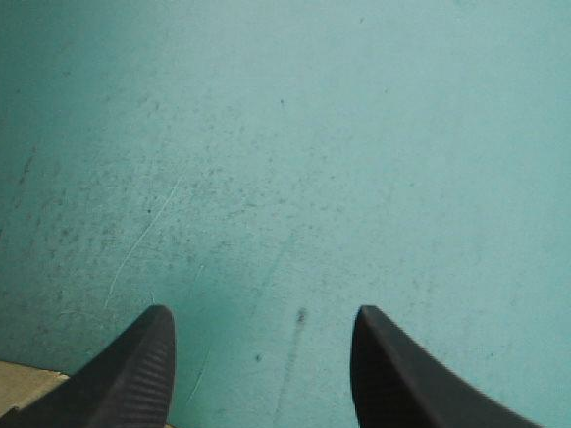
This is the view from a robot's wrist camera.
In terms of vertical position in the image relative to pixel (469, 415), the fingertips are further up.
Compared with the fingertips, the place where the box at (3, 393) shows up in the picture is lower.
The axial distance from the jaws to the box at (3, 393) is 4.8 in.
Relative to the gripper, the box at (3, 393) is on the left.
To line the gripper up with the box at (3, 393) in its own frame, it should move 5.8 in left and 4.8 in down.
